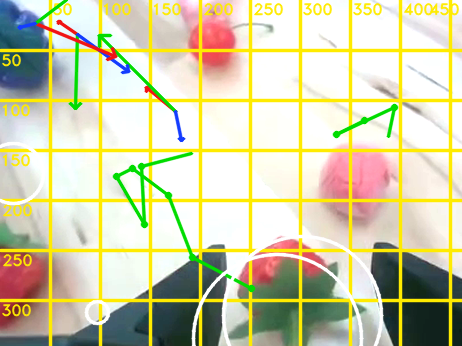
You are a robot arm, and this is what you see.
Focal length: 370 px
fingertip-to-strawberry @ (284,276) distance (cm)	1
